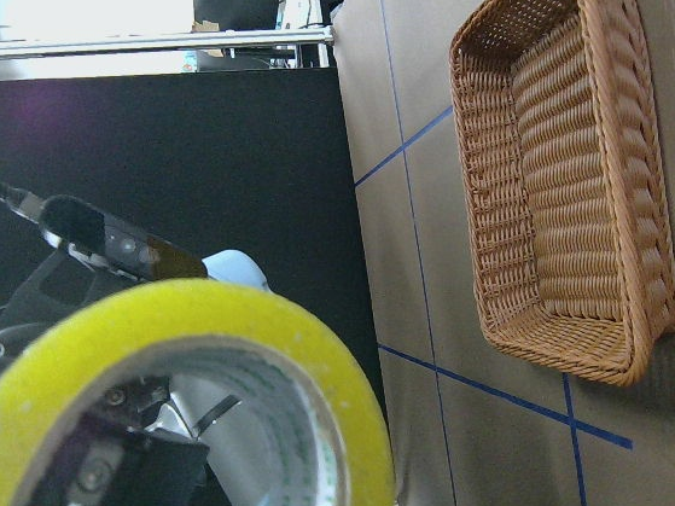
Operator: Please identify which of the spot at [65, 161] and the spot at [333, 481] is nearest the camera.
[A] the spot at [333, 481]
[B] the spot at [65, 161]
Robot: [A] the spot at [333, 481]
Operator: Kindly provide the distance between the spot at [378, 141] and the spot at [161, 135].
[A] 54.6 cm
[B] 37.3 cm
Robot: [A] 54.6 cm
Operator: Is the spot at [192, 461] or is the spot at [161, 135] the farther one from the camera?
[A] the spot at [161, 135]
[B] the spot at [192, 461]
Robot: [A] the spot at [161, 135]
Operator: Is it the spot at [467, 57] or the spot at [378, 141] that's closer to the camera?
[A] the spot at [467, 57]
[B] the spot at [378, 141]
Robot: [A] the spot at [467, 57]
Operator: The spot at [366, 303] is less than 80 cm from camera, true?
[A] Yes
[B] No
Robot: [B] No
Operator: Determine the distance from the spot at [65, 161] to the spot at [366, 303].
[A] 79.2 cm
[B] 51.6 cm
[C] 121.5 cm
[D] 186.5 cm
Robot: [A] 79.2 cm
Operator: What is the distance between the spot at [192, 461] and the spot at [333, 481], measured point to point?
[A] 2.9 cm
[B] 10.5 cm
[C] 6.8 cm
[D] 4.4 cm
Robot: [C] 6.8 cm
